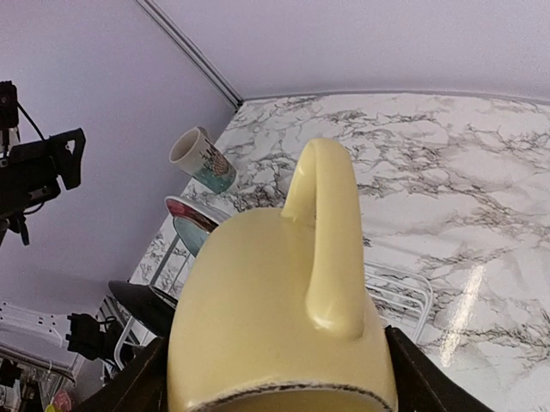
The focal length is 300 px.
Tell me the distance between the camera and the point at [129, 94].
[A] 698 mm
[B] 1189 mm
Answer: A
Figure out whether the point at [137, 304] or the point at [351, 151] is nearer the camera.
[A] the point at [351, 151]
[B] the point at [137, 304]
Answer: B
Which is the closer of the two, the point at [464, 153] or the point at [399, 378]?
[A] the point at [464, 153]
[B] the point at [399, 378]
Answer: B
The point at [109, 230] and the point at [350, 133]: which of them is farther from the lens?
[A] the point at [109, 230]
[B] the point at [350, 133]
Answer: A
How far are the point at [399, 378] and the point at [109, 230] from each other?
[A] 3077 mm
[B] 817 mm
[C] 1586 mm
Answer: B
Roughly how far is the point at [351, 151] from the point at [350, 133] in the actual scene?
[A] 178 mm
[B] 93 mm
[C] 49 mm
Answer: C
